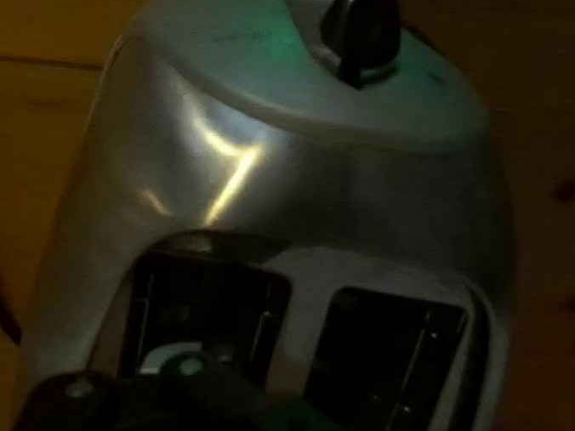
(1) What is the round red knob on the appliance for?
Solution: The knob is black, not red.
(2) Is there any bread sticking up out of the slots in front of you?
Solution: No, no bread is sticking up out of the slots.
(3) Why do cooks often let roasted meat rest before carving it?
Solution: Resting helps the meat hold on to its juices when it is cut.
(4) Find the distance between the toaster @ (282, 143) and the camera.
Solution: Its depth is about 0.146 metres.
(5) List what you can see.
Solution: Toaster, wooden surface, dark gripper parts
